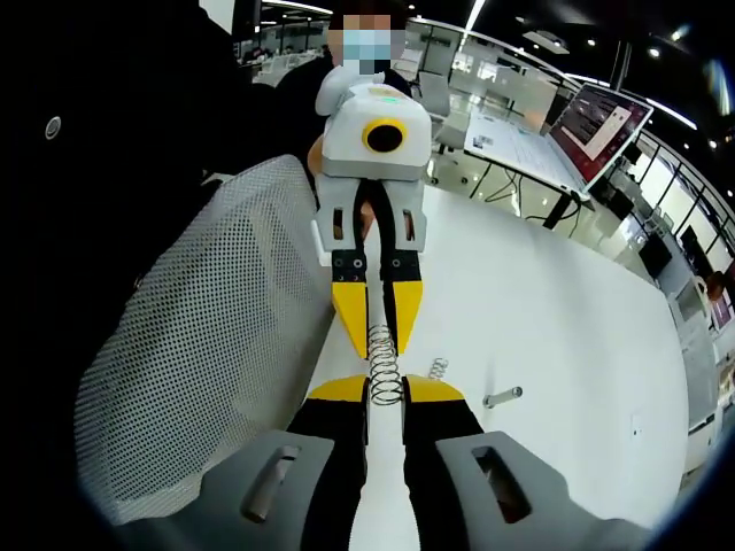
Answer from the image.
Q1. So how far away from us is the spot at pixel 524,129 in this picture? (Unit: meters) Just the number.
A1. 0.518

Q2. Checking: how far is the spot at pixel 325,156 from my camera right now? (Unit: meters) Just the number.
A2. 0.146

Q3. Report the depth value at the spot at pixel 494,235. (Unit: meters) Just the number.
A3. 0.424

Q4. what depth is the spot at pixel 249,309 at
(Unit: meters) Just the number.
A4. 0.199

